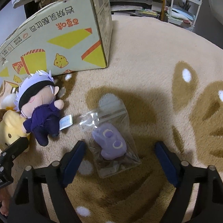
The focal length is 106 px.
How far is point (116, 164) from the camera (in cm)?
10.6
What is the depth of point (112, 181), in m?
0.10
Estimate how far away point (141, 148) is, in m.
0.11
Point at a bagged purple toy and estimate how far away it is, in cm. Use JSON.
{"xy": [110, 142], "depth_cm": 10.7}
